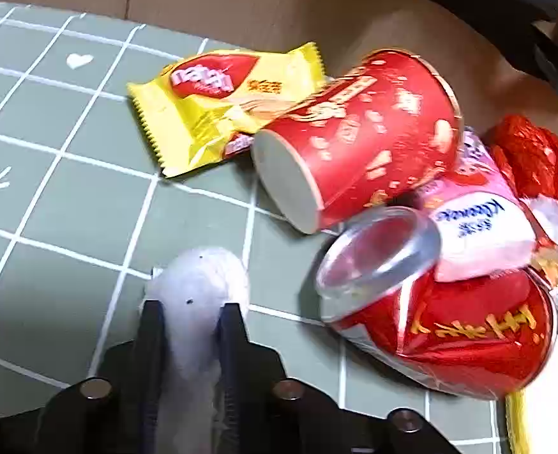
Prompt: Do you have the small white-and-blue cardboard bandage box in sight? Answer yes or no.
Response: no

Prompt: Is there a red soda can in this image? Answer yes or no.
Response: yes

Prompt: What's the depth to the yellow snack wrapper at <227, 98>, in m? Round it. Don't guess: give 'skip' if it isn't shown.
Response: I'd estimate 0.18 m.

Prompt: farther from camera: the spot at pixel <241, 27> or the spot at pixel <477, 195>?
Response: I think the spot at pixel <241, 27>.

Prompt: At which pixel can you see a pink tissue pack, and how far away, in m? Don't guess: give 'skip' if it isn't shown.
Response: <476, 219>, 0.16 m

